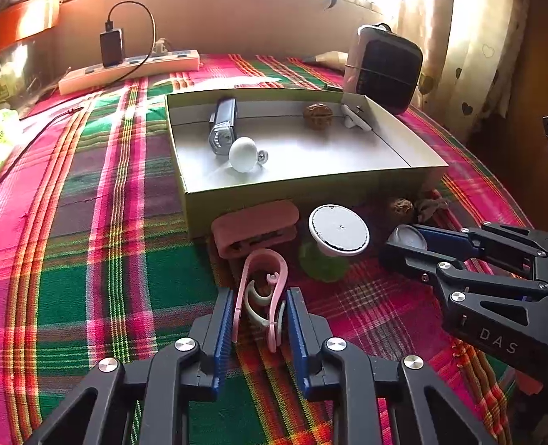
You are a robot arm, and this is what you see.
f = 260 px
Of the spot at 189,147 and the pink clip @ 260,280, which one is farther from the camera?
spot at 189,147
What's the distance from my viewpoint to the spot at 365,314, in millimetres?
133
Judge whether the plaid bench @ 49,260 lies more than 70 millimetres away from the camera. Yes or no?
yes
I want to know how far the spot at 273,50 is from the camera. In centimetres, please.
54.3
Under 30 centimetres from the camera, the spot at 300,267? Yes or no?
yes
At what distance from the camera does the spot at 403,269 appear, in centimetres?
14.0
